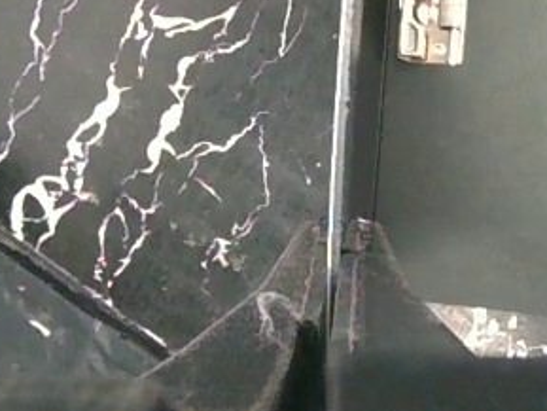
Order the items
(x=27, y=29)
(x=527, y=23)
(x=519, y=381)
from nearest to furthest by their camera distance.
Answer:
1. (x=519, y=381)
2. (x=527, y=23)
3. (x=27, y=29)

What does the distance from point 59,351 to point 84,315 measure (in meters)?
0.02

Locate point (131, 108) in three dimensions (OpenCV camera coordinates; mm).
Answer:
(-66, -46, 400)

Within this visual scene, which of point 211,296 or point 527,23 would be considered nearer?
point 527,23

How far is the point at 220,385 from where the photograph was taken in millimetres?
79

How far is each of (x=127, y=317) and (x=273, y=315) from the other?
1.025ft

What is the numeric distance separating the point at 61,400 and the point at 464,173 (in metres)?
0.33

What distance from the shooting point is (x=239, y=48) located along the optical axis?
38.1 cm

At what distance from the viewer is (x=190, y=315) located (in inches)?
15.41

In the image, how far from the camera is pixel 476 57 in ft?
1.14

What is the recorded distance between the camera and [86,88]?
1.339 feet

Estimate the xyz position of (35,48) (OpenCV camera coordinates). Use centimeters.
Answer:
(-11.6, -7.8, 41.8)

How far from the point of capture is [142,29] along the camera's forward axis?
0.40 metres

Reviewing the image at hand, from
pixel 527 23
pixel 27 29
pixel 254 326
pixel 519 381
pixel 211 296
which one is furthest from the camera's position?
pixel 27 29

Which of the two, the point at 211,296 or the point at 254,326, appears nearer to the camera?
the point at 254,326

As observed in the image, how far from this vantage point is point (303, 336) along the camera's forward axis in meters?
0.10

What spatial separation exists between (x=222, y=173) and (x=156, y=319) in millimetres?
75

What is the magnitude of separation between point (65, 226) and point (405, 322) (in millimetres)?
338

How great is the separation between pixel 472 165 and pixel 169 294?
0.500 ft

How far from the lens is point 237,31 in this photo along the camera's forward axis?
38.1 cm

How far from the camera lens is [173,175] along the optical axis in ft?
1.29

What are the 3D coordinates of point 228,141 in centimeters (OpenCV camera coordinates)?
(-2.0, -3.0, 38.4)
